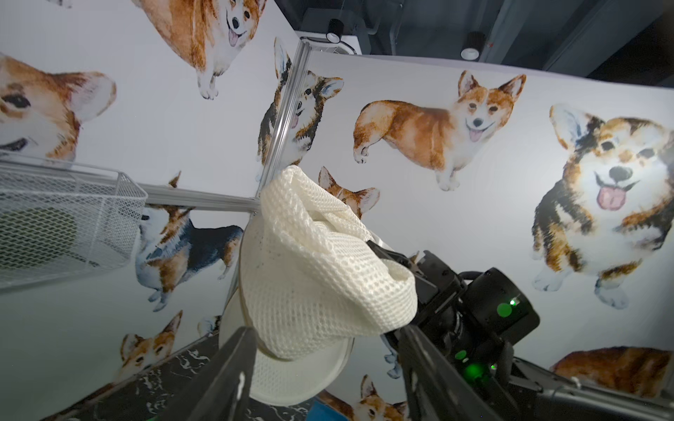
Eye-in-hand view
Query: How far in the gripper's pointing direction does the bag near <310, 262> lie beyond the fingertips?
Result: roughly 4.8 cm
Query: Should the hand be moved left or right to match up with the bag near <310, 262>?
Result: left
